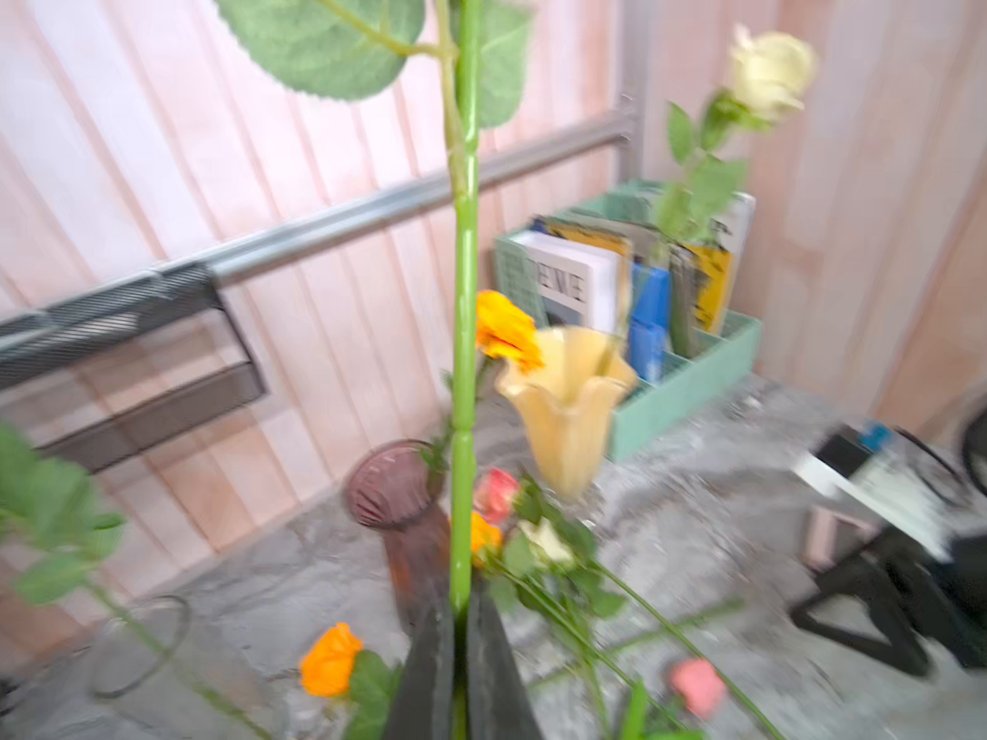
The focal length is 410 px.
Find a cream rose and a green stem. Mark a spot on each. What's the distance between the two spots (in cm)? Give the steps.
Cream rose: at (775, 60), depth: about 34.7 cm
Green stem: at (672, 628), depth: about 42.0 cm
Offset in the image plane: about 49.0 cm
Depth offset = 42.0 - 34.7 = 7.3 cm
Straight-line distance = sqrt(offset in the image plane^2 + depth offset^2) = sqrt(49.0^2 + 7.3^2) = 49.5 cm
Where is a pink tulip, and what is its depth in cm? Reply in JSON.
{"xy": [495, 491], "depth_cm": 53.8}
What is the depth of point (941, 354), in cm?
52.8
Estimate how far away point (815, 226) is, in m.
0.59
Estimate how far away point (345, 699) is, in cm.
43.3
